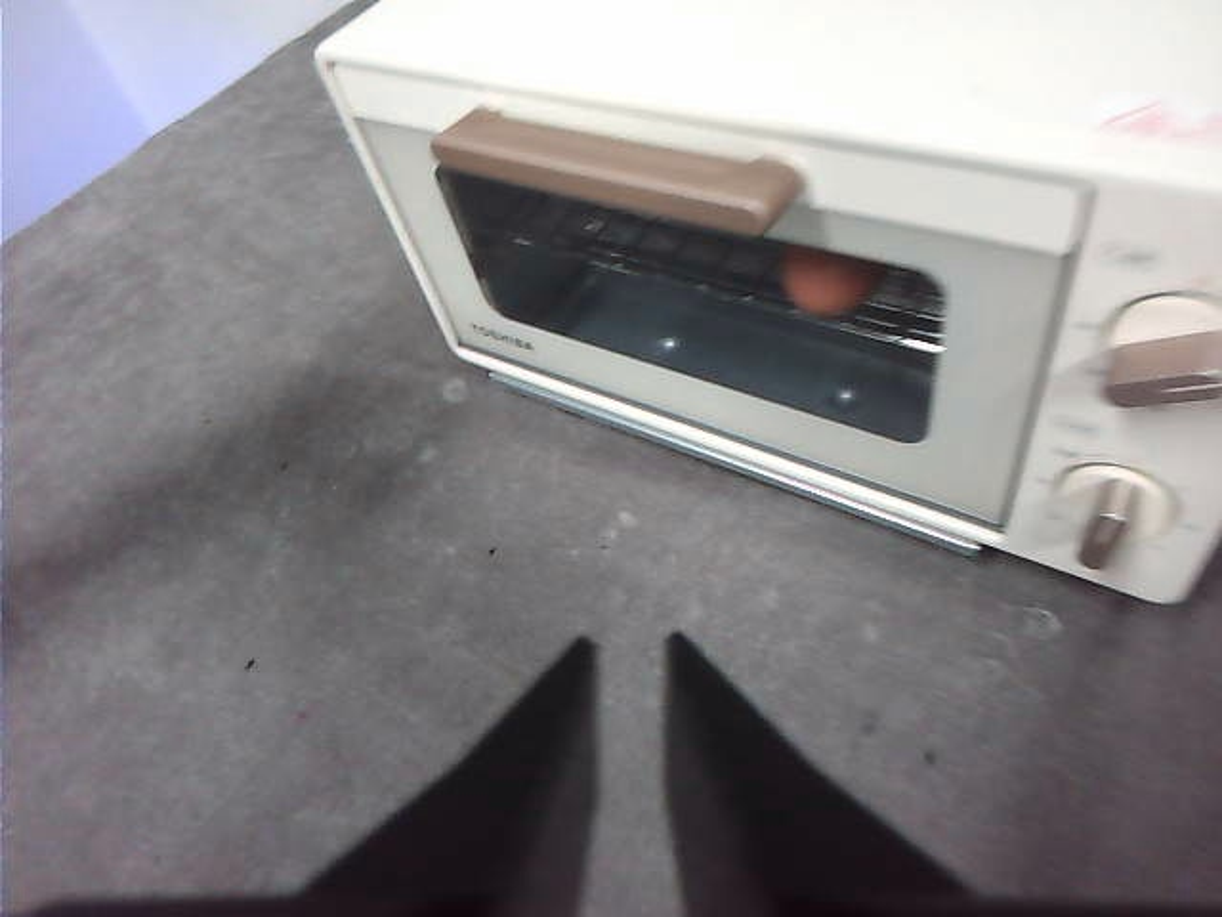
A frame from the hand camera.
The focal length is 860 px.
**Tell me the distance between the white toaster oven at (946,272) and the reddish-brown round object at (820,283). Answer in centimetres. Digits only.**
8.2

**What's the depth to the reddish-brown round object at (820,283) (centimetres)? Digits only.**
34.5

